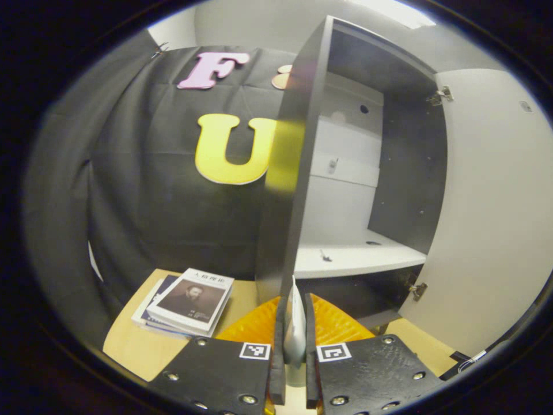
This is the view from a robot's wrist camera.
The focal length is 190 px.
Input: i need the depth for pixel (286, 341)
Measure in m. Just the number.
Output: 0.071
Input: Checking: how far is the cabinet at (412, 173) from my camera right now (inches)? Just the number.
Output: 16.3
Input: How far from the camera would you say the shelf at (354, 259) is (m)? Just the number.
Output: 0.314
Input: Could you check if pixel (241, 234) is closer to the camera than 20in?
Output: nope
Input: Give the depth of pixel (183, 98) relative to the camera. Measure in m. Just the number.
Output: 0.587
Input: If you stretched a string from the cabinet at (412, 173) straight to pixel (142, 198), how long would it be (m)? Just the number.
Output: 0.942
